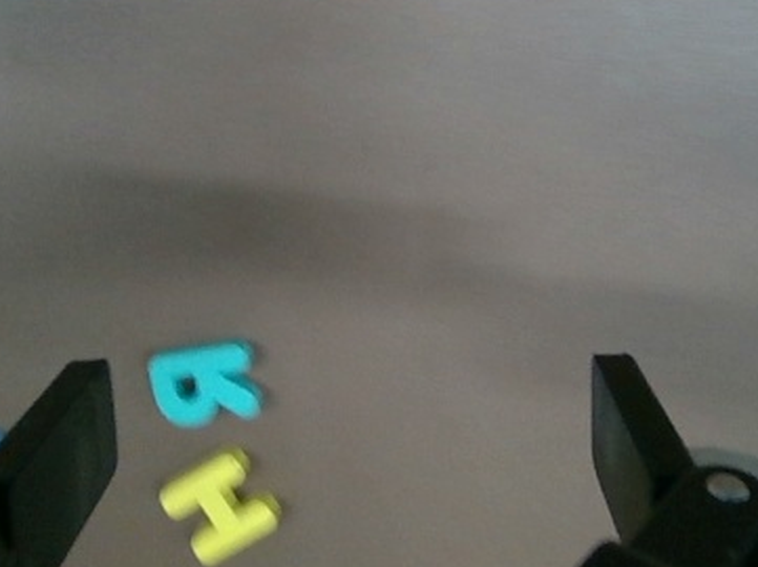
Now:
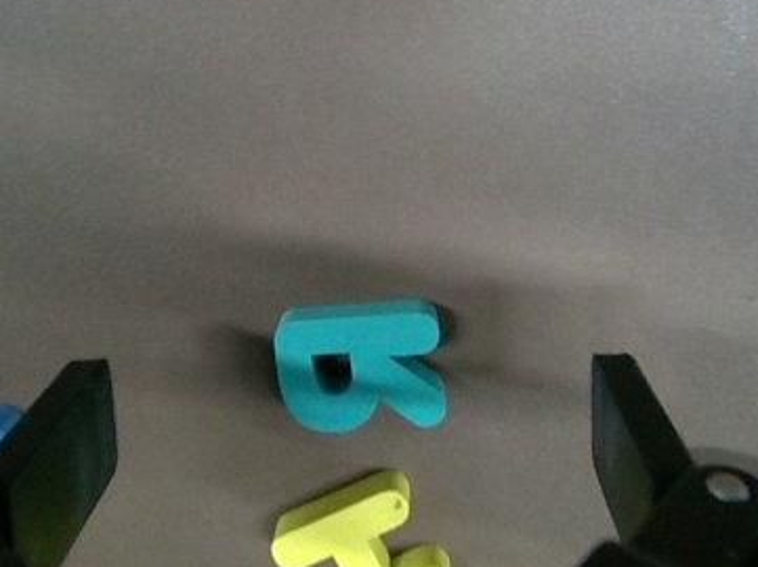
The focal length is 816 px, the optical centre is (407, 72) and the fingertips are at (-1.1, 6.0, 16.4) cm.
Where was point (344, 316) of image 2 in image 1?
[190, 353]
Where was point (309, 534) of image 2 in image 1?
[182, 490]
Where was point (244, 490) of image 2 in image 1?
[142, 466]
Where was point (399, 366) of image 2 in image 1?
[228, 381]
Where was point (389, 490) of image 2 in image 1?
[232, 459]
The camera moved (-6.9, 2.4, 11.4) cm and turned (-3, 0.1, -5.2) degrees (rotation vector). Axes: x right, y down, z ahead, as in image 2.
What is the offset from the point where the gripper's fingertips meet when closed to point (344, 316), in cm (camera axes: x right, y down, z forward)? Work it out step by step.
Same point in image 1: (190, 353)
Lens distortion: small
Without the rotation = (190, 353) rotated by (3, -0.1, 5.2) degrees = (170, 286)
Shift in x = 170 - 344 = -174 px
Pixels from centre = 170 - 407 = -237 px
Depth = (focal length * move right - pixels from centre * move ahead) / shift = (816 * (-6.9) - (-237) * 11.4) / (-174) = (-5630.4 - (-2701.8)) / (-174) = -2928.6 / (-174) = 16.8 cm
Right of the camera = (x - centre x) * depth / focal length = (344 - 407) * 16.8 / 816 = -1.3 cm
Down from the camera = (y - centre y) * depth / focal length = (316 - 72) * 16.8 / 816 = 5.0 cm
From the fingertips = (right, down, depth) - fingertips = (-1.3, 5.0, 16.8) - (-1.1, 6.0, 16.4) = (-0.2, -1.0, 0.4) cm
Between the fingers? maybe
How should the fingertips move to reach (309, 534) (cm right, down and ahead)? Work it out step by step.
Same point in image 1: (182, 490)
Lens distortion: small
Without the rotation = (182, 490) rotated by (3, -0.1, 5.2) degrees = (152, 416)
Shift in x = 152 - 309 = -157 px
Pixels from centre = 152 - 407 = -255 px
Depth = (focal length * move right - pixels from centre * move ahead) / shift = (816 * (-6.9) - (-255) * 11.4) / (-157) = (-5630.4 - (-2907)) / (-157) = -2723.4 / (-157) = 17.3 cm
Right of the camera = (x - centre x) * depth / focal length = (309 - 407) * 17.3 / 816 = -2.1 cm
Down from the camera = (y - centre y) * depth / focal length = (534 - 72) * 17.3 / 816 = 9.8 cm
From the fingertips = (right, down, depth) - fingertips = (-2.1, 9.8, 17.3) - (-1.1, 6.0, 16.4) = (-1.0, 3.8, 0.9) cm
Between the fingers? no
